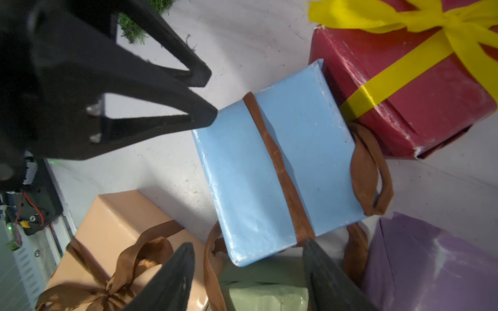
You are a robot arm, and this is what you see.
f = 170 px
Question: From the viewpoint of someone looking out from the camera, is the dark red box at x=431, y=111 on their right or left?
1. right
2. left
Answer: 1

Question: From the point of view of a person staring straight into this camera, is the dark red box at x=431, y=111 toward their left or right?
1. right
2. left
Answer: 2

